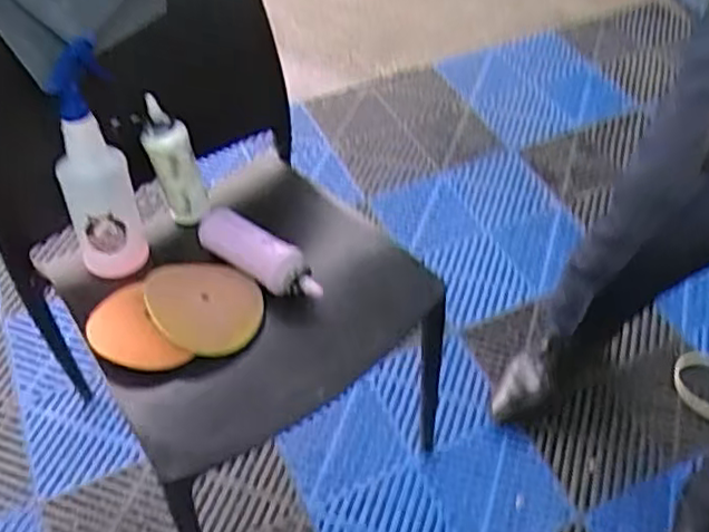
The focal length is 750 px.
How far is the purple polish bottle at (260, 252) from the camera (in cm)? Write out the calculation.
Endpoints: (205, 217), (322, 296)
Real span ~ 19.2 cm
Span in the image = sqrt((322 - 205)**2 + (296 - 217)**2) = 141 px
Depth = focal length * real span / span in the image = 750 * 19.2 / 141 = 102.1 cm
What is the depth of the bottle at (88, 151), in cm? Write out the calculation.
Endpoints: (61, 53), (125, 277)
Real span ~ 31.2 cm
Span in the image = sqrt((125 - 61)**2 + (277 - 53)**2) = 233 px
Depth = focal length * real span / span in the image = 750 * 31.2 / 233 = 100.4 cm
